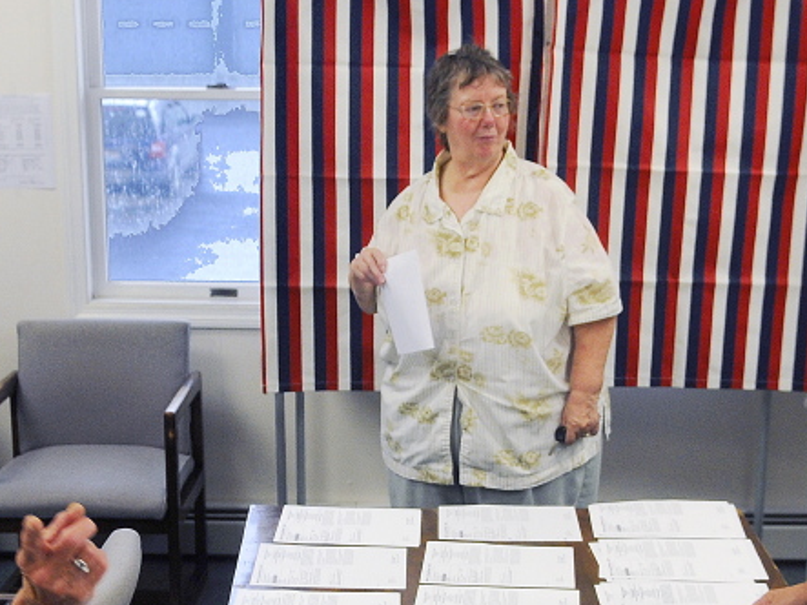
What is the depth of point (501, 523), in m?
2.71
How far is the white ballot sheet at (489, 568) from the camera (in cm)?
249.4
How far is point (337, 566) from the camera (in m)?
2.47
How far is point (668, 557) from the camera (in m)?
2.49
